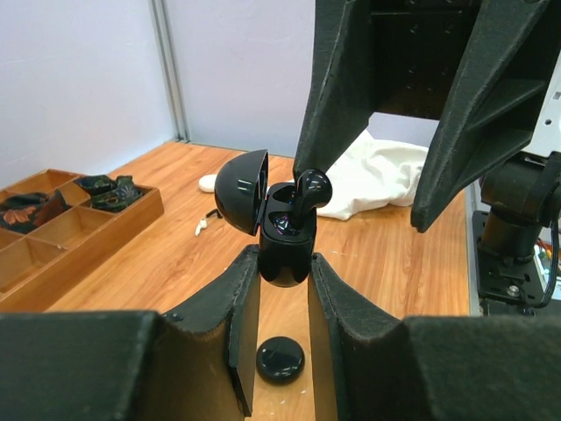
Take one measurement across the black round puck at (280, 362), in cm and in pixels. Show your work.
Real size ~ 4.4 cm
Edge pixels: (280, 337), (280, 383)
Apparent size = 383 - 337 = 46 px
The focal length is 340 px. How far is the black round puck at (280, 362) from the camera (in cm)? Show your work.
Depth = focal length * real size / apparent size = 340 * 4.4 / 46 = 32.5 cm
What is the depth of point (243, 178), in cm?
11.8
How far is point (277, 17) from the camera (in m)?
0.73
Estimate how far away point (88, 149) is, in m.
0.72
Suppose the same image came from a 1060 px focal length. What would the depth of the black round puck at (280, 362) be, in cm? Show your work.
Depth = focal length * real size / apparent size = 1060 * 4.4 / 46 = 101.4 cm
